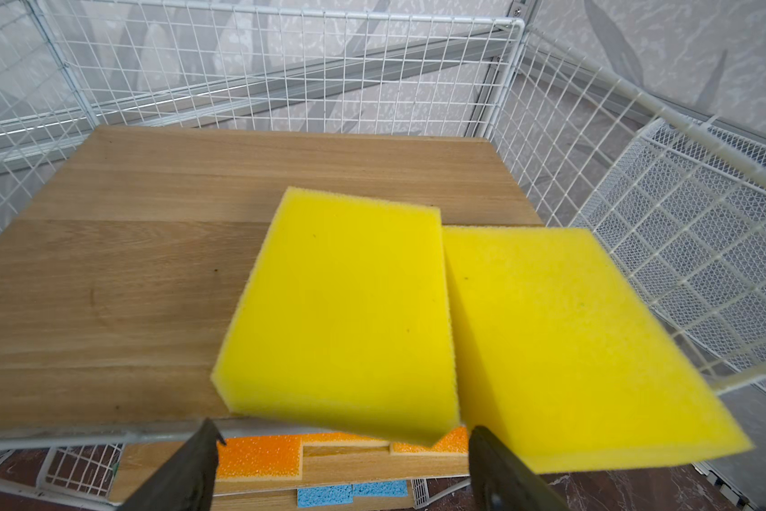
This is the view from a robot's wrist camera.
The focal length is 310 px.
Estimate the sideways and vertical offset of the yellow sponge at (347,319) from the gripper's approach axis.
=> right: 0.1 in / up: 1.2 in
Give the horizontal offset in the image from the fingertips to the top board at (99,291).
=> left: 4.2 in
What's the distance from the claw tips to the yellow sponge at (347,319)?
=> around 1.4 in
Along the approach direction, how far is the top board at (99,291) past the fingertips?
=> around 2.2 in
